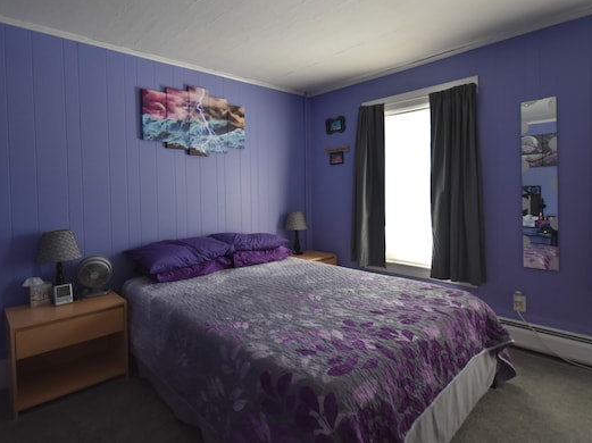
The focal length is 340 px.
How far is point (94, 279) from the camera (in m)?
2.490
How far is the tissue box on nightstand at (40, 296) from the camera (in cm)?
230.1
